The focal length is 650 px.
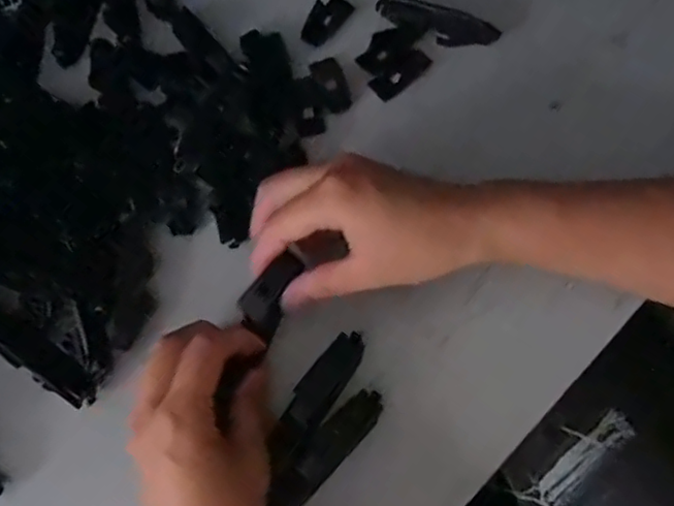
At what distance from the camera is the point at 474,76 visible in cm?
42.6

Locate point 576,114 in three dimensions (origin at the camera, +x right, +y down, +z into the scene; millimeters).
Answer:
(155, -90, 417)

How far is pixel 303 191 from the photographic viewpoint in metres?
0.328

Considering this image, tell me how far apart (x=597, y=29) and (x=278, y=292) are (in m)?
0.283

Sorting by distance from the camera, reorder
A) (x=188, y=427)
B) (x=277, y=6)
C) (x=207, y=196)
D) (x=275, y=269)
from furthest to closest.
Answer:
(x=277, y=6) > (x=207, y=196) > (x=275, y=269) > (x=188, y=427)

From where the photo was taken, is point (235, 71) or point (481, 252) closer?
point (481, 252)

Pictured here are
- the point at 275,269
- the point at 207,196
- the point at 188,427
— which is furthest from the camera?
the point at 207,196

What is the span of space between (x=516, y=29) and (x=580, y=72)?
0.170 ft

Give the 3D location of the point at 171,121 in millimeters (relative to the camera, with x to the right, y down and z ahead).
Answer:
(-107, -85, 426)

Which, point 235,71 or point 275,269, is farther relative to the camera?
point 235,71

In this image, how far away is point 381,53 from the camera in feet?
1.414

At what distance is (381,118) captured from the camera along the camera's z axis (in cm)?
42.4

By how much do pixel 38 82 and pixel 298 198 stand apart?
22.8cm

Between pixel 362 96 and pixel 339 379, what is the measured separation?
18.7cm

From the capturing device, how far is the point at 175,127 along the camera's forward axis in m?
0.424

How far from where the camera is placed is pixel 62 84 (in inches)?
17.35

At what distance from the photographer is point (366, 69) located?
1.409 feet

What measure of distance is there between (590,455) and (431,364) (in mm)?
154

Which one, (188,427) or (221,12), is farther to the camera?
(221,12)

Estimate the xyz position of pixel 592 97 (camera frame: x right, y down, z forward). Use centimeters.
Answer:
(17.0, -10.3, 42.8)

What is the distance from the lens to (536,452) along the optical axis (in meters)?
0.460

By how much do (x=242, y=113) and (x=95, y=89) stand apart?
0.101m

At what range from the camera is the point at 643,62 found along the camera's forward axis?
1.418ft
